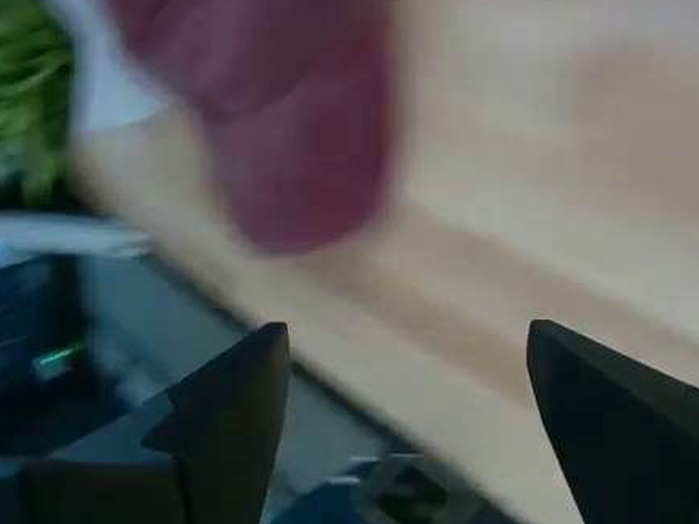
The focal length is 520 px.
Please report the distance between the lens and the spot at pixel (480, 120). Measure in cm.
approx. 21.4 centimeters
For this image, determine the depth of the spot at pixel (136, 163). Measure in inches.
approx. 16.5 inches
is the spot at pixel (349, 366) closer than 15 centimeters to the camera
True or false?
false
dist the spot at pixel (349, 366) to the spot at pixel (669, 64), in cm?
approx. 22.9 centimeters
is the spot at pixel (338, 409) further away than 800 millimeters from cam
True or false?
false
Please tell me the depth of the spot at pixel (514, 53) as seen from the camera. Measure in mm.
approx. 197 millimeters
